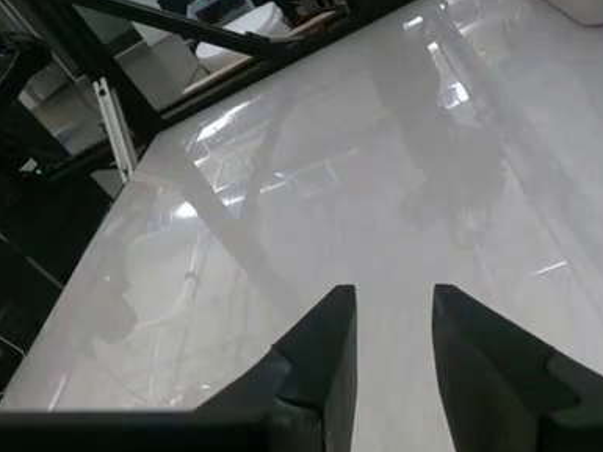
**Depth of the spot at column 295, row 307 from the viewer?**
31.0 centimeters

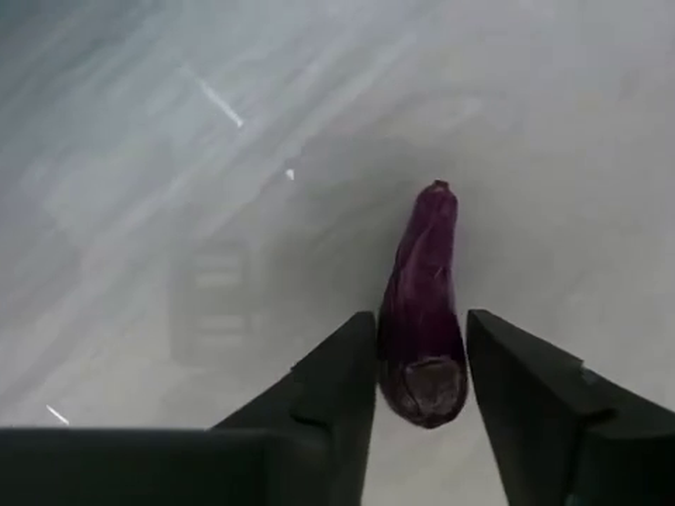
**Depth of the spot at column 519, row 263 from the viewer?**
11.0 centimeters

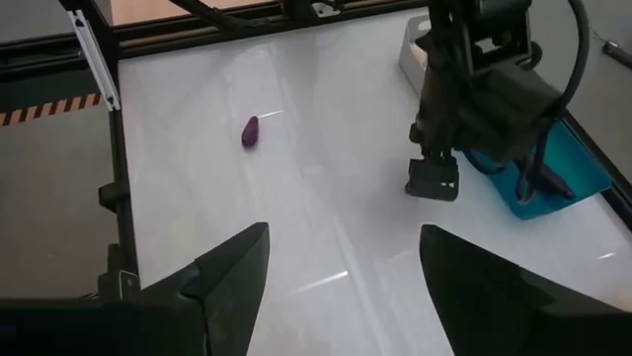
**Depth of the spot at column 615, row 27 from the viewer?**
210.8 centimeters

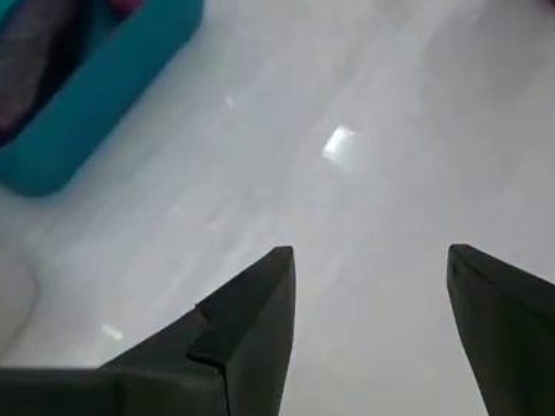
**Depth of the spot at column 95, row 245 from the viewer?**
26.2 centimeters

